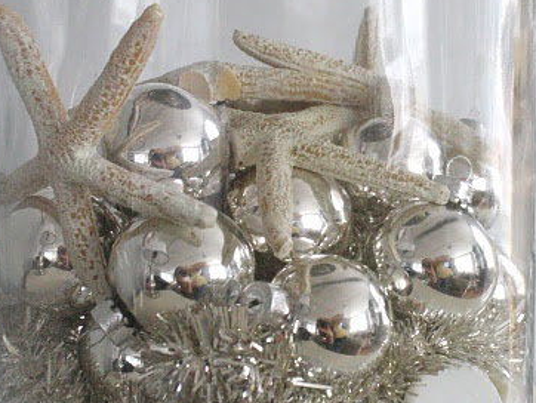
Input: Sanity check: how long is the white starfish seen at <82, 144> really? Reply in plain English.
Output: I'd say 10.9 cm.
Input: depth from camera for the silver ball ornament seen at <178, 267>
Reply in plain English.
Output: Depth: 67.2 cm.
